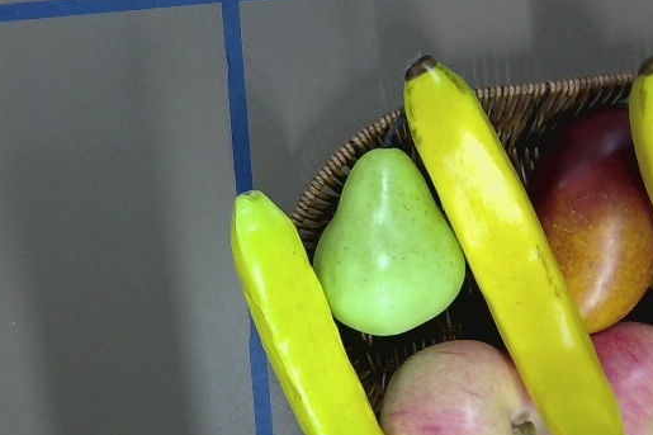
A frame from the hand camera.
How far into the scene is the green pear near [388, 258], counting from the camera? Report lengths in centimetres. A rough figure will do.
27 cm
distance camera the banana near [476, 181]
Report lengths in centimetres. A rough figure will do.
27 cm
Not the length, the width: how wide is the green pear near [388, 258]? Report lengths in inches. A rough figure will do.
3 in
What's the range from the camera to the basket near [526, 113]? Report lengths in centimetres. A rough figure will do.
31 cm
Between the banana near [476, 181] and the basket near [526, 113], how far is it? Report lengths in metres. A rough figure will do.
0.07 m
